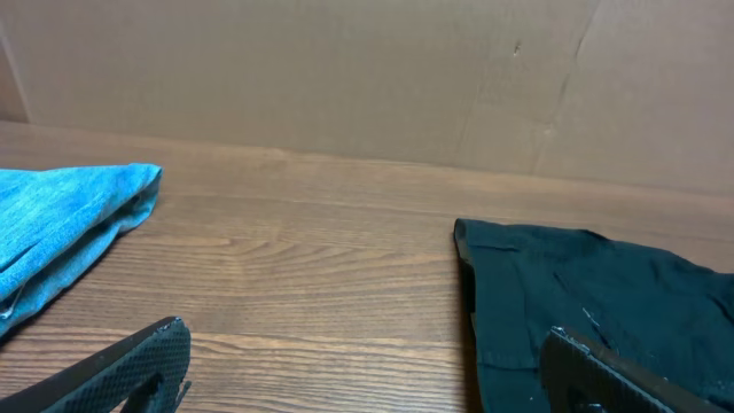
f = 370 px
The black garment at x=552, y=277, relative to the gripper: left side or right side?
right

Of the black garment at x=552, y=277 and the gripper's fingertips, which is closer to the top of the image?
the black garment at x=552, y=277

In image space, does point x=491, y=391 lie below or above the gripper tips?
below

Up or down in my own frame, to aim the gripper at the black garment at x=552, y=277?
down

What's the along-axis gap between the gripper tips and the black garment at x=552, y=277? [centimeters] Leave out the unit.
21.5

